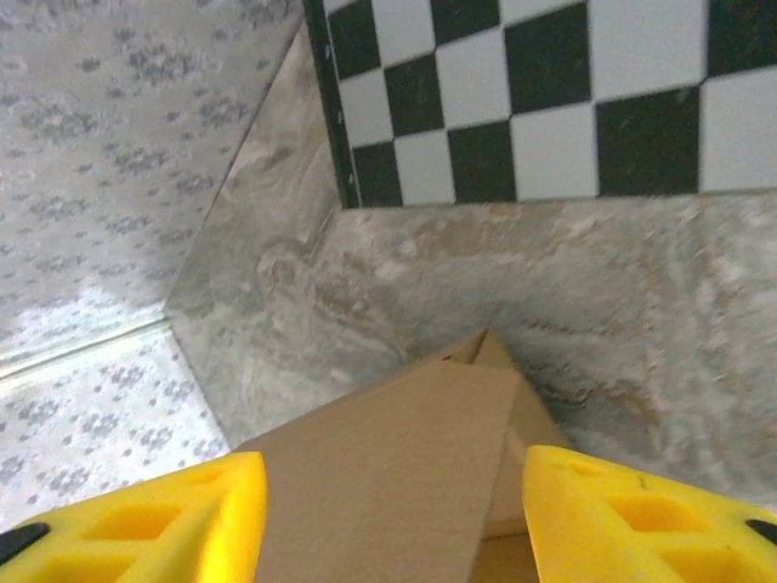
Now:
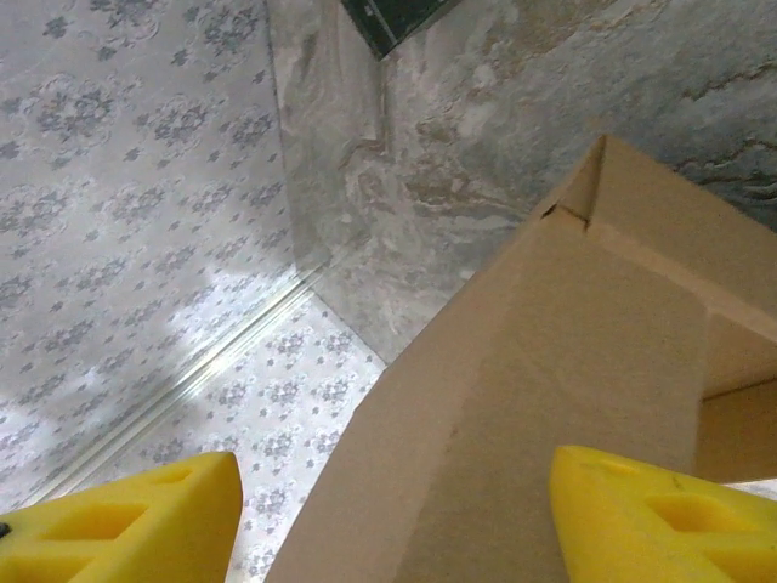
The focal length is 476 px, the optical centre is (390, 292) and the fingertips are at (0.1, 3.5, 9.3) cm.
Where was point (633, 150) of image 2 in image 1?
[498, 342]
